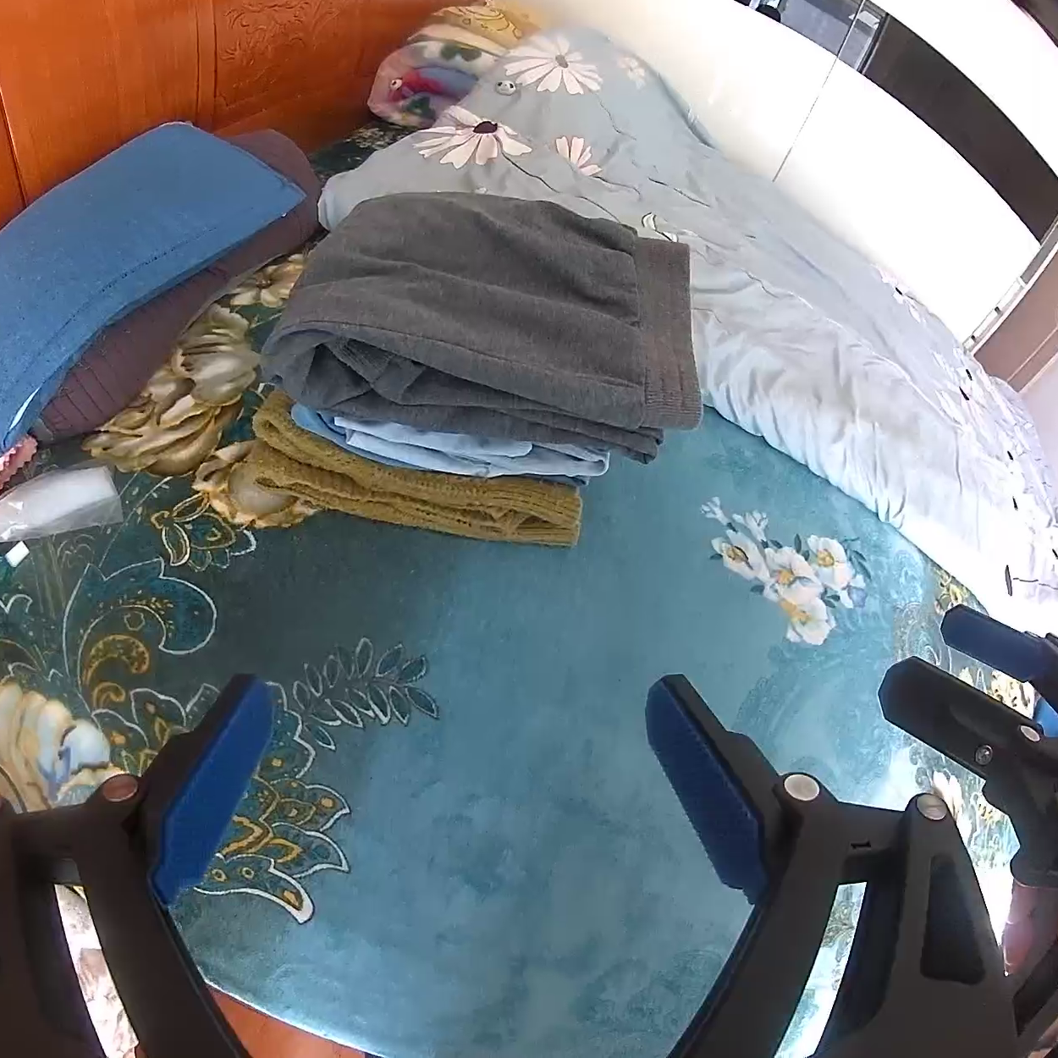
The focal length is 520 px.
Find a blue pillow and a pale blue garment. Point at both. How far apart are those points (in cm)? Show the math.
Blue pillow: pixel (112, 263), depth: about 31.7 cm
Pale blue garment: pixel (450, 454), depth: about 36.6 cm
Difference across the image: about 32.8 cm
Depth difference = 36.6 - 31.7 = 4.9 cm
Distance = sqrt(difference across the image^2 + depth difference^2) = sqrt(32.8^2 + 4.9^2) = 33.2 cm
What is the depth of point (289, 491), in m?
0.39
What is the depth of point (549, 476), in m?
0.39
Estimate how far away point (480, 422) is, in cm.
31.5
